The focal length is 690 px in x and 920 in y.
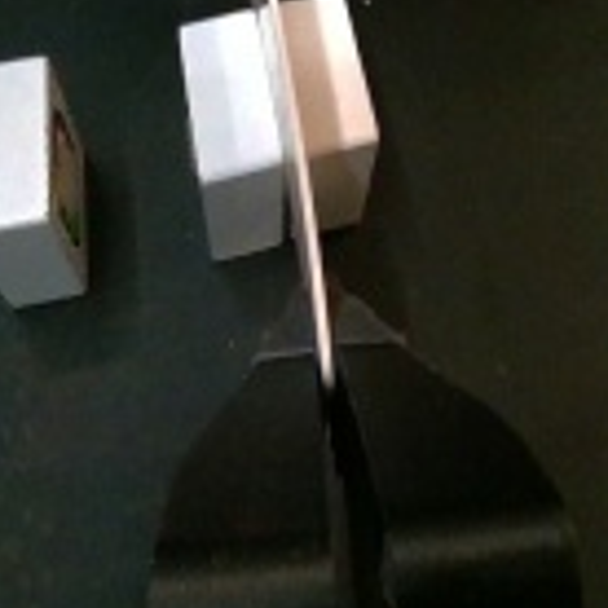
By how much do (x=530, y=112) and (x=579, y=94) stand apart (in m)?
0.016

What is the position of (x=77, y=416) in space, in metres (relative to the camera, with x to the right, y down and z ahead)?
(-0.056, 0.021, 0.174)

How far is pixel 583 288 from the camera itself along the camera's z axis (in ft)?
0.606

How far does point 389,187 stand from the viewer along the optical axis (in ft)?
0.628

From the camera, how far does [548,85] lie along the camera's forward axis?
202 mm

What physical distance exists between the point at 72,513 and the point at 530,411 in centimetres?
11.4

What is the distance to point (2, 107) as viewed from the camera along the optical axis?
160 millimetres

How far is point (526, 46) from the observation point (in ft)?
0.672

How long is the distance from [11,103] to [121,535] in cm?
8.0

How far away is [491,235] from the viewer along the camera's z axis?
7.40 inches

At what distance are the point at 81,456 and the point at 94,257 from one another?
0.040 meters

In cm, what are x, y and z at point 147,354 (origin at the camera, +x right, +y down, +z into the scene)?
(-4.0, 1.0, 17.9)

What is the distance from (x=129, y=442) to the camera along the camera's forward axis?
17.2 centimetres

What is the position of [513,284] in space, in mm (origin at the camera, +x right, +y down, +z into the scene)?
(56, -4, 185)

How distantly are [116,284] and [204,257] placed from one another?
0.024m

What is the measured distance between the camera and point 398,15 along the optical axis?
20.7cm

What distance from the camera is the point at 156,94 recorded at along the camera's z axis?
0.201 meters

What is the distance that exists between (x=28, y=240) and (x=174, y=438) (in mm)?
49
